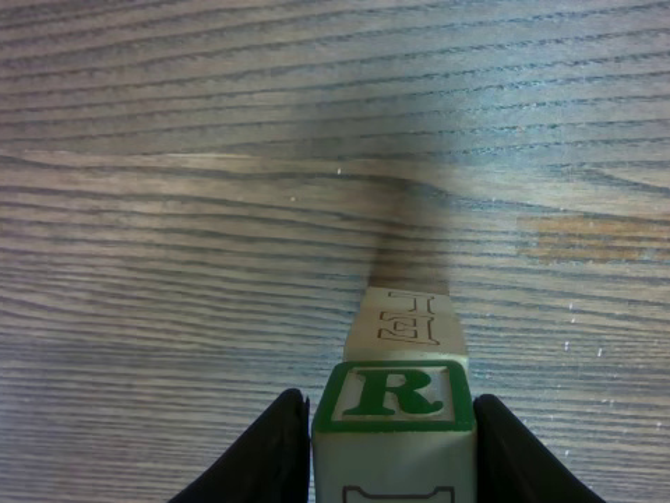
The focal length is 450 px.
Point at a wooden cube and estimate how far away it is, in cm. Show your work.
Pixel: (394, 426)
Edges: (313, 431), (475, 431)
Apparent span = 475 − 313 = 162 px
Physical span ≈ 2.9 cm
Distance from the camera = focal length × physical span / apparent span = 450 × 2.9 / 162 = 8.1 cm
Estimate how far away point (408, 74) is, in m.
0.152
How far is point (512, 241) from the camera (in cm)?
16.2
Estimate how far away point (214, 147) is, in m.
0.158
